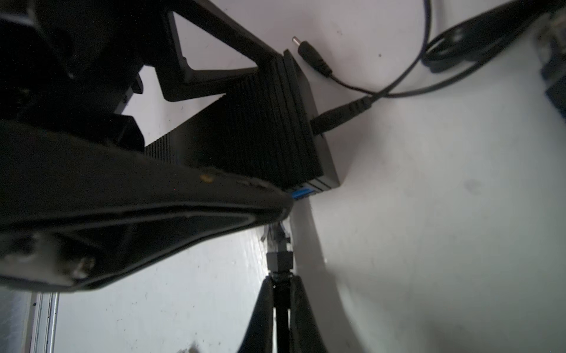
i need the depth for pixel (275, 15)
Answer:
14.8 centimeters
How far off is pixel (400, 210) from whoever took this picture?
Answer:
8.9 centimeters
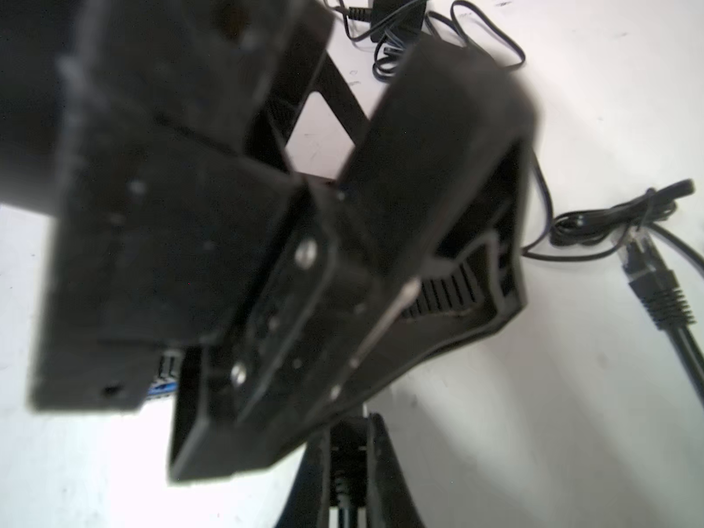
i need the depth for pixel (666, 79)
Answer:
20.2 centimeters
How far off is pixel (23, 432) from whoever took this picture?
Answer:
10.6 centimeters
